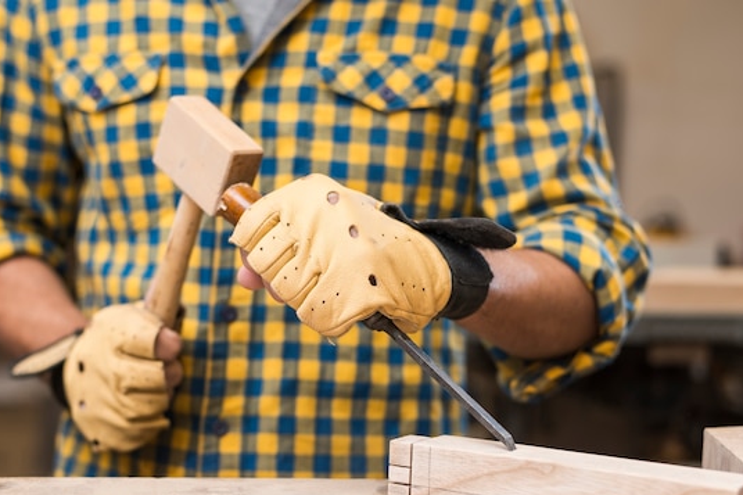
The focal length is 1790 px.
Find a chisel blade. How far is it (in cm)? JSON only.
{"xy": [441, 377], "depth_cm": 119.6}
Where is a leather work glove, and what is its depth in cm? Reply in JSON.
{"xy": [363, 258], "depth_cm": 116.1}
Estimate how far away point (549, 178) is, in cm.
143.8
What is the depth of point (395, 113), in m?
1.443
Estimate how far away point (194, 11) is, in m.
1.454
